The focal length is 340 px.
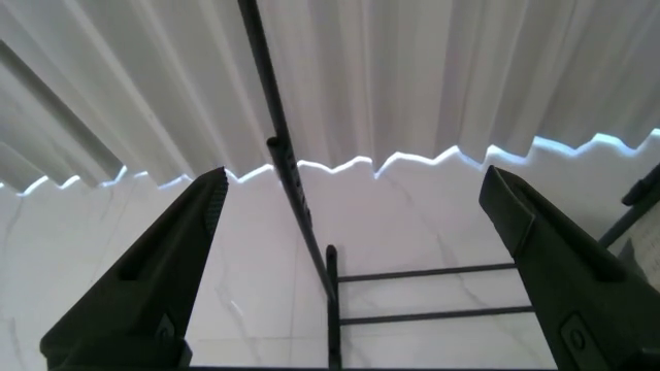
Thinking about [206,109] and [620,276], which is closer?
[620,276]

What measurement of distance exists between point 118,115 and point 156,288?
1.312 m

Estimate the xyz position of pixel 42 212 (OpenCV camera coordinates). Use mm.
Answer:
(-1203, 110, 1407)

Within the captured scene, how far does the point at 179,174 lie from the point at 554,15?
1.449 m

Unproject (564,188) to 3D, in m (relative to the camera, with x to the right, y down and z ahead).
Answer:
(0.882, 0.005, 1.225)

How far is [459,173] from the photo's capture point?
4.326 ft

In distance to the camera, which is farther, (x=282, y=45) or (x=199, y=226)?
(x=282, y=45)

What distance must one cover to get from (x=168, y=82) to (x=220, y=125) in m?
0.219

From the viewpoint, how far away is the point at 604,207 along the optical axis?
116.5cm

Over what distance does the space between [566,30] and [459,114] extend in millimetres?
400

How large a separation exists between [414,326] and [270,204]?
0.682m

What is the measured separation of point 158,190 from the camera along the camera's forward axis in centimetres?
143.1

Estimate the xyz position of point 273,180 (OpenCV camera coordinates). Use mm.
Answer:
(-217, -25, 1388)

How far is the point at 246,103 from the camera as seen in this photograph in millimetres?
1151

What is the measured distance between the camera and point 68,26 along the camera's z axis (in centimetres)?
95.0

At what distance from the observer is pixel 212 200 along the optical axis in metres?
0.207

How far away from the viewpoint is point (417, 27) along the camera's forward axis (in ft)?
3.194

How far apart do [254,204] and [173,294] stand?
1.208m

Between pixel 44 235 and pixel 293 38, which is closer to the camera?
pixel 293 38

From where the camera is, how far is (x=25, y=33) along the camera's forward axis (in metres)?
0.977

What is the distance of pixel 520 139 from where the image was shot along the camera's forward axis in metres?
1.279

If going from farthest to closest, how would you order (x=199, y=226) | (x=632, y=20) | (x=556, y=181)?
(x=556, y=181)
(x=632, y=20)
(x=199, y=226)

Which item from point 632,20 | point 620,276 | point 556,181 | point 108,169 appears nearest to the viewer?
point 620,276
